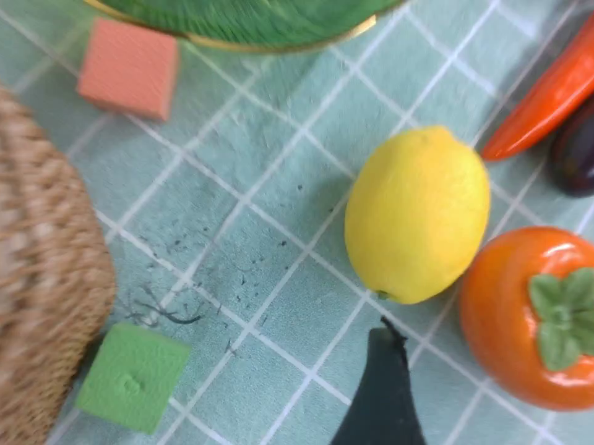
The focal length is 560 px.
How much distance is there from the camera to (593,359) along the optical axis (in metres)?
0.237

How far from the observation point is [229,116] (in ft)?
0.988

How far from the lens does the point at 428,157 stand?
0.242 metres

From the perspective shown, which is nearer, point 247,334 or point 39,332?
point 39,332

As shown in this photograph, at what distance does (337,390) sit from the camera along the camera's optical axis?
0.916 ft

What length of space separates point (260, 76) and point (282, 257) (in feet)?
0.331

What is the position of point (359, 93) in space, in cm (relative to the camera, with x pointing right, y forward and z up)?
(3.5, 31.5, 7.3)

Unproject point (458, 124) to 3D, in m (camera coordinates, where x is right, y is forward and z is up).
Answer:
(0.093, 0.321, 0.057)

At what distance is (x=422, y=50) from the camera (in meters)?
0.327

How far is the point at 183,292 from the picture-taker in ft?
0.910

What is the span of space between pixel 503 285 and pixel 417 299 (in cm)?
3.9

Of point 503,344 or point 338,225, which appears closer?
point 503,344

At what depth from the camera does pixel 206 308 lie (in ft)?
0.909

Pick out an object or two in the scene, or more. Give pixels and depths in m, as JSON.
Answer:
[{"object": "persimmon", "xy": [506, 333], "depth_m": 0.243}, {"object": "long carrot", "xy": [580, 74], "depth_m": 0.309}, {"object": "yellow lemon", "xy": [417, 214], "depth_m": 0.235}]

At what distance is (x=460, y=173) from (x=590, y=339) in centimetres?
9.2

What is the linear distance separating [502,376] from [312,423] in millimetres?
94

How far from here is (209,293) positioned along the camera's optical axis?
0.914 feet

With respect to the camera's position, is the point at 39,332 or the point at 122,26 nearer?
the point at 39,332
